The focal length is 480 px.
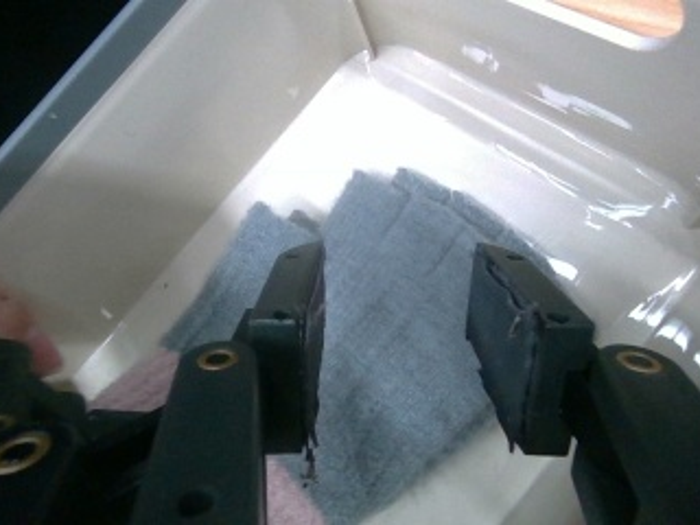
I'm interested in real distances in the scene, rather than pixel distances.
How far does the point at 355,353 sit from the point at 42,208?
12.2 cm

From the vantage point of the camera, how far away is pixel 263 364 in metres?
0.079

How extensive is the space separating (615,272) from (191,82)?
0.171 meters

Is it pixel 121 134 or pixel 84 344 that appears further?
pixel 84 344

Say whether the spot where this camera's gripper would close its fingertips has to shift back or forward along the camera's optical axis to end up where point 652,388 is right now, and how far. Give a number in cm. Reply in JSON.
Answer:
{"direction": "back", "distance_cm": 5.2}

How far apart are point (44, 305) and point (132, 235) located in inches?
1.70

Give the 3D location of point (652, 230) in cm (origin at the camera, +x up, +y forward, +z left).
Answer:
(1.1, 16.6, -10.7)

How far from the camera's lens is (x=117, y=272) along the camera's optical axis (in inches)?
8.09

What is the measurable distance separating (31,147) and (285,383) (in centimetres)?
13.5

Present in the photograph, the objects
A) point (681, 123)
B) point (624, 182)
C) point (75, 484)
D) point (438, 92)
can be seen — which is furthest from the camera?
point (438, 92)

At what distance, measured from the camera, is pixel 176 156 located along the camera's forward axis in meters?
0.195

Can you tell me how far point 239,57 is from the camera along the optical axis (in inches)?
7.47

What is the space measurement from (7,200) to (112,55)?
6.0 centimetres

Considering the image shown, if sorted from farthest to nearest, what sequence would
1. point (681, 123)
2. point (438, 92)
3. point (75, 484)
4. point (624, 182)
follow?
point (438, 92), point (624, 182), point (681, 123), point (75, 484)

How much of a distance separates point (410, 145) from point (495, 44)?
0.051 m

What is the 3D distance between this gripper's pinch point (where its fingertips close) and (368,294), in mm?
53

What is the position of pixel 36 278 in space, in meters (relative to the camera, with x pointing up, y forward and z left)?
(-0.006, 0.181, 0.120)

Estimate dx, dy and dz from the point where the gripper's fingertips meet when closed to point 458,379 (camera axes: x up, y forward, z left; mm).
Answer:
(-30, 35, -24)

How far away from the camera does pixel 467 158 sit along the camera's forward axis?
0.642 feet

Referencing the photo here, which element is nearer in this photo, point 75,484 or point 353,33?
point 75,484

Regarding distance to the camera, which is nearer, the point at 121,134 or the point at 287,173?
the point at 121,134

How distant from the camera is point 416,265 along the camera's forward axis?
0.166 metres

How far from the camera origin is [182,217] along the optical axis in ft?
0.702

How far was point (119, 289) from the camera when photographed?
0.212 meters

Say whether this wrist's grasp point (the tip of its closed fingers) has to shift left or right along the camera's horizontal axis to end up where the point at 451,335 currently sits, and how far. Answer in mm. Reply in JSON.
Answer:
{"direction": "right", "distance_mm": 24}

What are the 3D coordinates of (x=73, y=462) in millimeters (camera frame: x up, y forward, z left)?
(-24, 58, 34)

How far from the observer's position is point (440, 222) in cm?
17.0
